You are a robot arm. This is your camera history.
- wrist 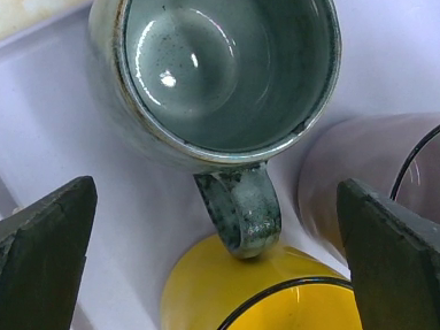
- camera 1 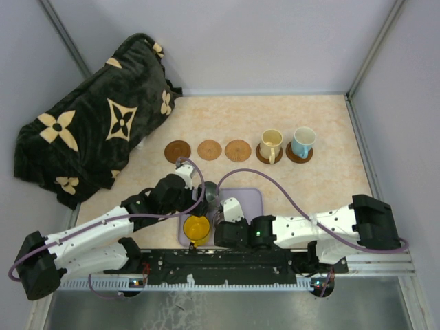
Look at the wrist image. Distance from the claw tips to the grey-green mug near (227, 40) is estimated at 4 in.
